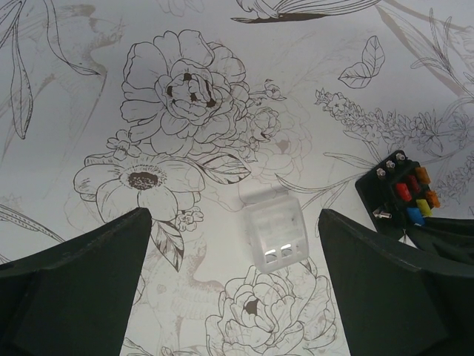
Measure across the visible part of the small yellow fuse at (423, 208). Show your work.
Physical size ≈ 1.8 cm
Opposite edges: (420, 200), (427, 216)
Size in pixels = √((427 − 420)² + (216 − 200)²) = 17 px
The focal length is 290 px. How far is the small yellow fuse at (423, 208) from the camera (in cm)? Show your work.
Depth = focal length × physical size ÷ size in pixels = 290 × 1.8 ÷ 17 = 30.7 cm
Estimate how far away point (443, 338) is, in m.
0.064
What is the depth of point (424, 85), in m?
0.321
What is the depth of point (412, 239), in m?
0.297
